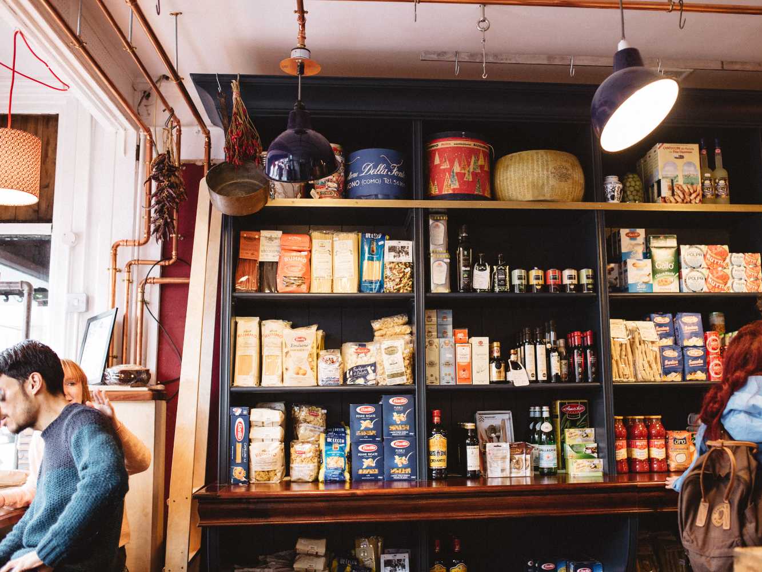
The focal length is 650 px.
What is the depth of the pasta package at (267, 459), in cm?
315.6
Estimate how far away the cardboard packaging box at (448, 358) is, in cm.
335.2
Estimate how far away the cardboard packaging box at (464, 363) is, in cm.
335.5
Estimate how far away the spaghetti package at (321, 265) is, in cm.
335.5
